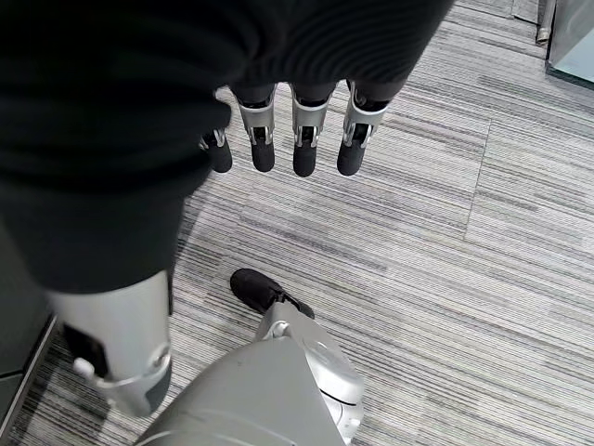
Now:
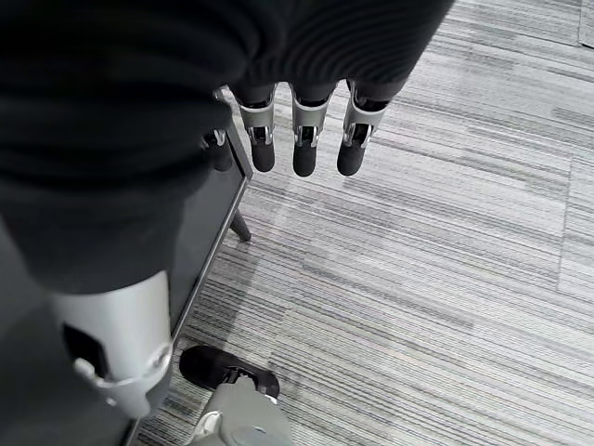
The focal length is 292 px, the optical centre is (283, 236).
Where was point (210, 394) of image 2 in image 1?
hidden
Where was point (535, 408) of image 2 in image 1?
[436, 339]
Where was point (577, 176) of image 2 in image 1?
[494, 138]
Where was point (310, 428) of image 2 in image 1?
hidden
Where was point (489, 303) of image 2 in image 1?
[403, 250]
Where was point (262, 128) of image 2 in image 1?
on the gripper
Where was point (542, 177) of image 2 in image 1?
[461, 140]
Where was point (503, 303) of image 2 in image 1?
[415, 250]
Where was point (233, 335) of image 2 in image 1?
hidden
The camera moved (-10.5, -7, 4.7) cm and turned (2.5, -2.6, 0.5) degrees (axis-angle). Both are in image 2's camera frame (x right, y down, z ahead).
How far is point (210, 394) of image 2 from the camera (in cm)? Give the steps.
In image 1: hidden, so can't triangulate
Depth by eye ≈ 51.4 cm
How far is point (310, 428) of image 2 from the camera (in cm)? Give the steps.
In image 1: hidden, so can't triangulate
Depth by eye ≈ 48.7 cm
